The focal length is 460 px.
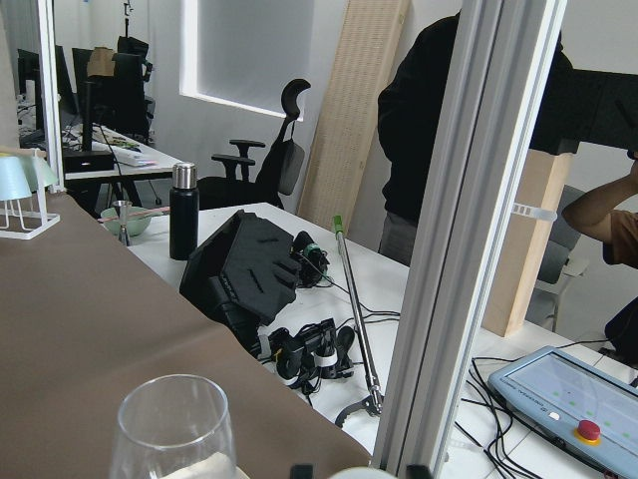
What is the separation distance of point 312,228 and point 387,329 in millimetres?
613

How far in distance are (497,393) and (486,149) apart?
625mm

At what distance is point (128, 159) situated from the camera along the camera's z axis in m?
2.04

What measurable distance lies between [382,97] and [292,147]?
1410mm

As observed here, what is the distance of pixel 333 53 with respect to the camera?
9.754 feet

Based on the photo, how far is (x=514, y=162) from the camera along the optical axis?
32.8cm

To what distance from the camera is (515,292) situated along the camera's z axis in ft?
3.19

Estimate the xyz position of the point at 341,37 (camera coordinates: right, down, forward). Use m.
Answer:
(0.125, -1.177, 2.706)

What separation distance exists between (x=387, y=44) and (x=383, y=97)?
1.34 metres

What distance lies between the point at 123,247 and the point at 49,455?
559mm

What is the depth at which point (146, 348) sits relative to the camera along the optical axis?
0.66m

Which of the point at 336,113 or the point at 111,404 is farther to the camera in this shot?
the point at 336,113

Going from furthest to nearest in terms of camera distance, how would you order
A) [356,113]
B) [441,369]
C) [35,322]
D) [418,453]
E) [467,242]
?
[356,113] → [35,322] → [418,453] → [441,369] → [467,242]

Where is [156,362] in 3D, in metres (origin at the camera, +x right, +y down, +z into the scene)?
(-0.224, 0.170, 0.630)

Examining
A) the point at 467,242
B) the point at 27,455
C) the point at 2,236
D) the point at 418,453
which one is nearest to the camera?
the point at 467,242

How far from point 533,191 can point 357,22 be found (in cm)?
207.3

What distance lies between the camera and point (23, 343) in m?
0.64

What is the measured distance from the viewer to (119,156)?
6.734ft

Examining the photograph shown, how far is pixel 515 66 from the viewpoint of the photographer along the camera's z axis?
0.31 metres

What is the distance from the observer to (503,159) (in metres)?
0.32

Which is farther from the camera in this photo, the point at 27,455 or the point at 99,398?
the point at 99,398

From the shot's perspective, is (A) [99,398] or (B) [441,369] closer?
(B) [441,369]

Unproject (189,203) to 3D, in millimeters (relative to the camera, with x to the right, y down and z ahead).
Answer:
(-323, -87, 1144)
